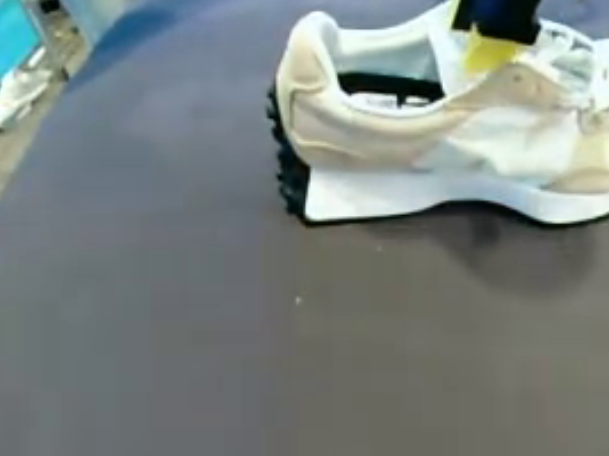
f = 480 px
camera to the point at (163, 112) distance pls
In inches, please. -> 16.1 in
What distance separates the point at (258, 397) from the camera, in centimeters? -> 25.4 cm
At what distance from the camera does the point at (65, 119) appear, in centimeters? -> 44.1 cm
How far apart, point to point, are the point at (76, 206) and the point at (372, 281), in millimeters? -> 249 mm
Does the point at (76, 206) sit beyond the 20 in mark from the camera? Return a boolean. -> false
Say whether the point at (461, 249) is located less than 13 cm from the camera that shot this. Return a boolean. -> false
